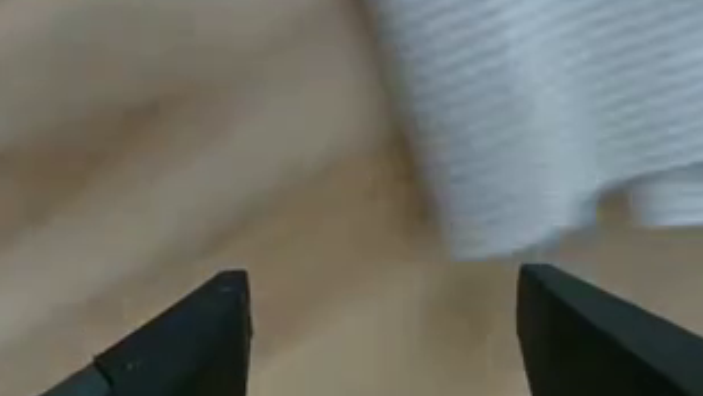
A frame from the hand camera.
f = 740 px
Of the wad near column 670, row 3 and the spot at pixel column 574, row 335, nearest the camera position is the spot at pixel column 574, row 335.
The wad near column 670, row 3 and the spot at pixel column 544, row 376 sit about 0.093m from each other.
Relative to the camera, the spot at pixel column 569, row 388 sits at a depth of 0.088m.
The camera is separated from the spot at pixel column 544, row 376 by 0.095m.
